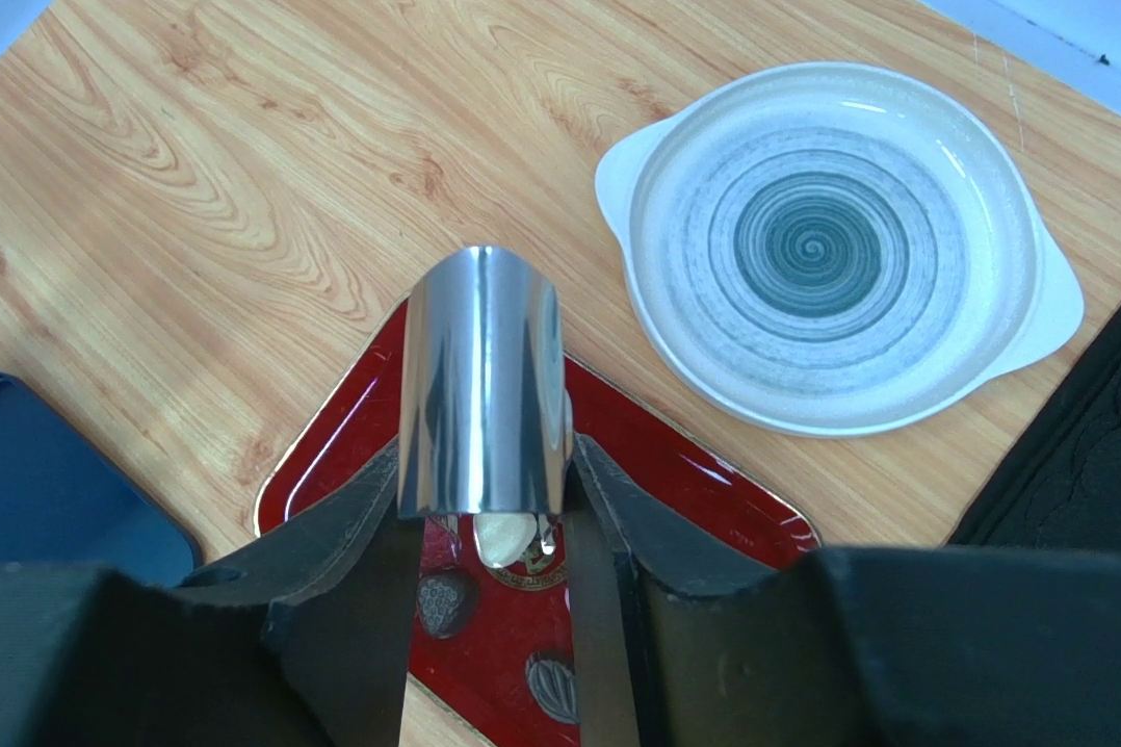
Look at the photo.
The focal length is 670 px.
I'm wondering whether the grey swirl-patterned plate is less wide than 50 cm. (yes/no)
yes
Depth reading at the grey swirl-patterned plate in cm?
33 cm
